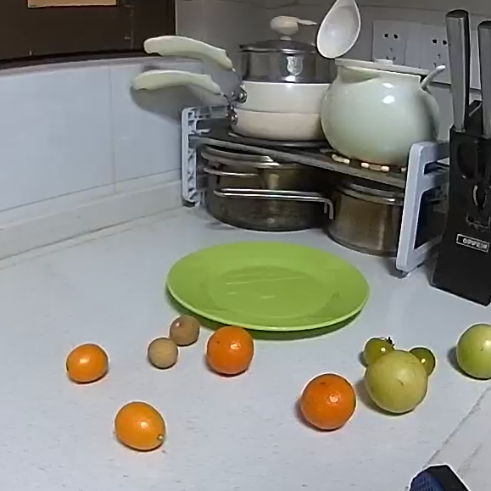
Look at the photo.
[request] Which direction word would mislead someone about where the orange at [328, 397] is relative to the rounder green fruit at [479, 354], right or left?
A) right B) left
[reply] A)
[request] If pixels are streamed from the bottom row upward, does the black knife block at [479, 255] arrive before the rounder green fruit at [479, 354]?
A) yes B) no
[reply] B)
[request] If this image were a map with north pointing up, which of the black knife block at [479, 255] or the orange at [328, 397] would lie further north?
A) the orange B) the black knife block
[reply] B)
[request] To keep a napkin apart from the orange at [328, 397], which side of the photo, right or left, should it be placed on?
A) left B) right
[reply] A)
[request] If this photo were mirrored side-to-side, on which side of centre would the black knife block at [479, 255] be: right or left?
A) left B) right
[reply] A)
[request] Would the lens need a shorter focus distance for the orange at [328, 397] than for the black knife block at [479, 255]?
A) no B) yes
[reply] B)
